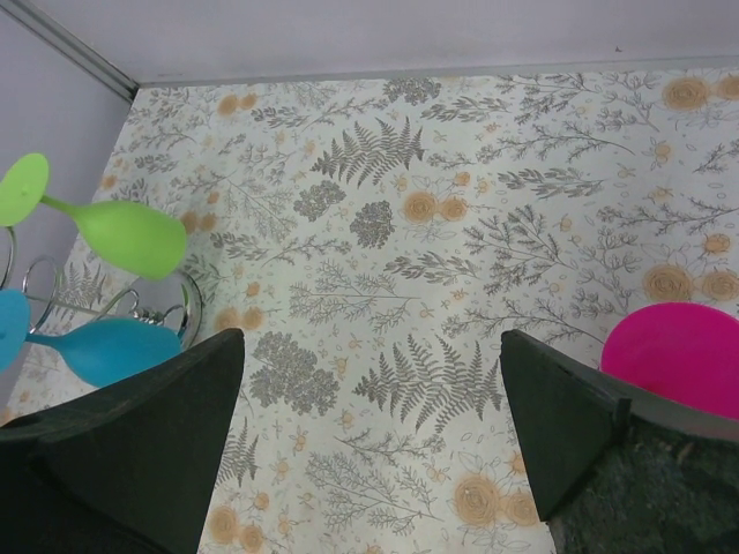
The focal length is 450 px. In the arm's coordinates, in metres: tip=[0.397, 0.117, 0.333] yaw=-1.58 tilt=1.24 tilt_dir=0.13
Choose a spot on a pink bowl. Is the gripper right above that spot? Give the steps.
Pink bowl: at (676, 351)
Going straight down, the gripper lands at: (503, 405)
Offset right in the image ≈ 0.119 m
Offset up in the image ≈ 0.015 m
Image right, in the arm's axes = (cos(yaw), sin(yaw)) = (cos(-1.58), sin(-1.58)) = (-0.009, -1.000)
Image up, in the arm's axes = (-sin(yaw), cos(yaw)) = (1.000, -0.009)
Move = offset right × image right + offset up × image up = 0.119 × (-0.009, -1.000) + 0.015 × (1.000, -0.009) = (0.014, -0.119) m
Goal = tip + move = (0.397, 0.117) + (0.014, -0.119) = (0.411, -0.002) m
Distance to move = √(0.014² + (-0.119)²) = 0.120 m
Lined up (within 0.02 m)? 0.120 ≥ 0.02, so no
